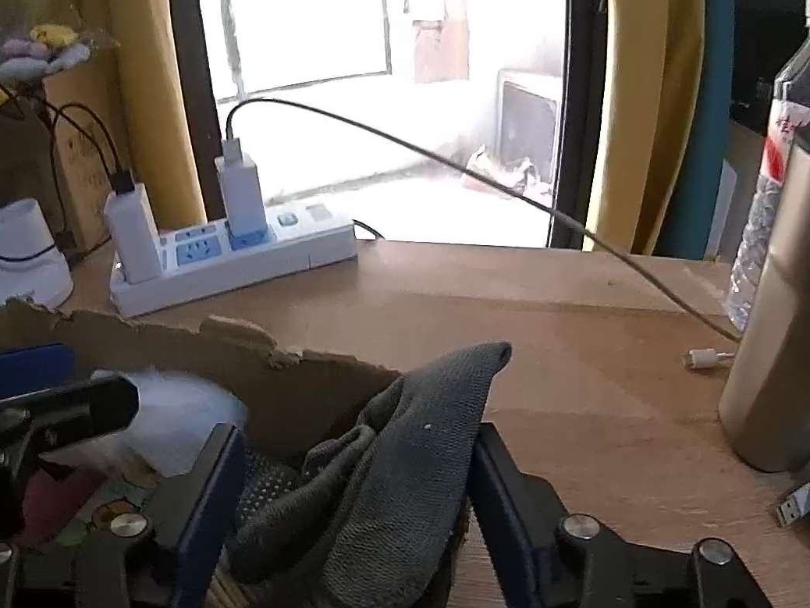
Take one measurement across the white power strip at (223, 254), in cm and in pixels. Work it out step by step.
Actual size ≈ 18.7 cm
Endpoints: (110, 285), (351, 220)
Apparent size = √((351 − 110)² + (285 − 220)²) = 250 px
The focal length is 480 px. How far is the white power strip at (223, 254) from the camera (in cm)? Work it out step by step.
Depth = focal length × actual size / apparent size = 480 × 18.7 / 250 = 35.9 cm
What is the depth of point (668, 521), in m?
0.166
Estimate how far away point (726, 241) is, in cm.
86.2
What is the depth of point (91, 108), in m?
0.407
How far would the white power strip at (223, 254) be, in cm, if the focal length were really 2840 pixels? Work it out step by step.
Depth = focal length × actual size / apparent size = 2840 × 18.7 / 250 = 212.4 cm
